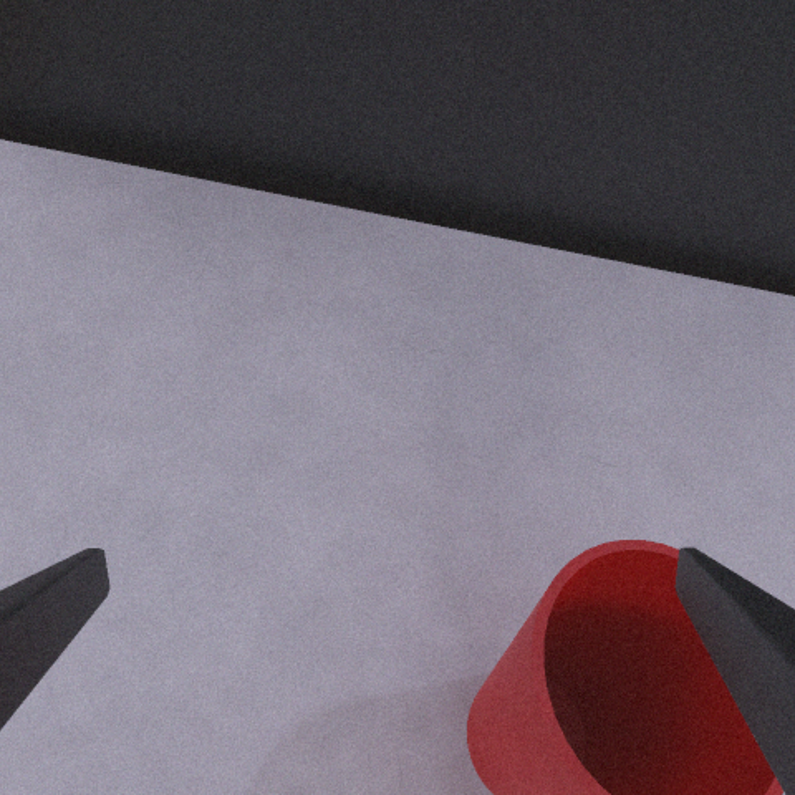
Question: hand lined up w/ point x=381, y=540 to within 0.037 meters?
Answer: no

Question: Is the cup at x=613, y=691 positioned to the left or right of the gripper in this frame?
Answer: For the cup at x=613, y=691, it's right.

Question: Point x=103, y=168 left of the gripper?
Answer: yes

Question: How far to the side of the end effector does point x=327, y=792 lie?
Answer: For point x=327, y=792: 1.2 inches to the left.

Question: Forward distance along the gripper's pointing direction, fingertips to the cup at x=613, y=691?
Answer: About 3.2 inches, forward only.

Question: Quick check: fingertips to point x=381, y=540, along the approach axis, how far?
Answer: Point x=381, y=540 is 5.5 inches ahead.

